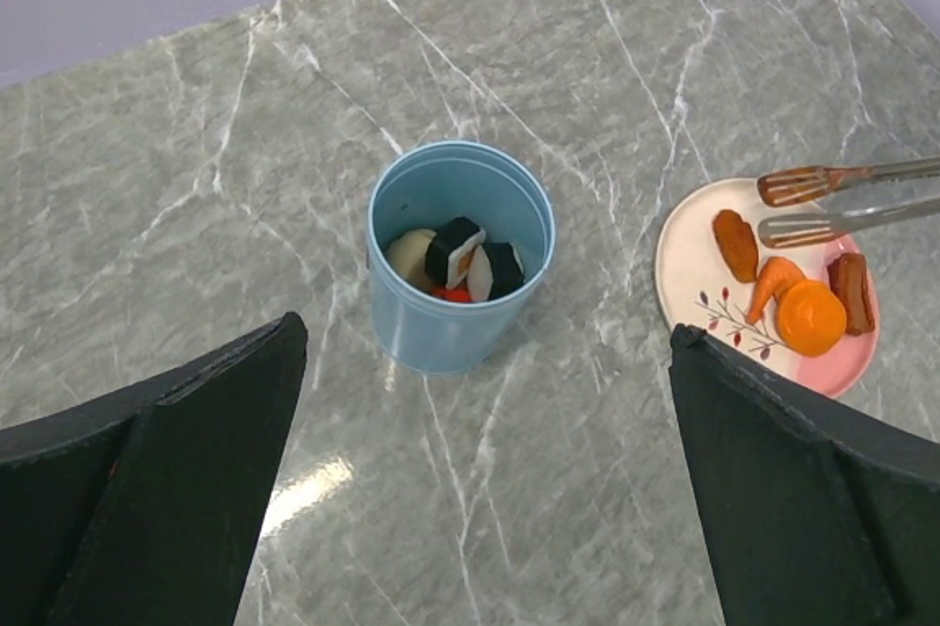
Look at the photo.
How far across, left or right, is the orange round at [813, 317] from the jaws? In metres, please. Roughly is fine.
About 0.25 m right.
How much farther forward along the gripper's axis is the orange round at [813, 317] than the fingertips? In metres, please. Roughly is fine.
0.21 m.
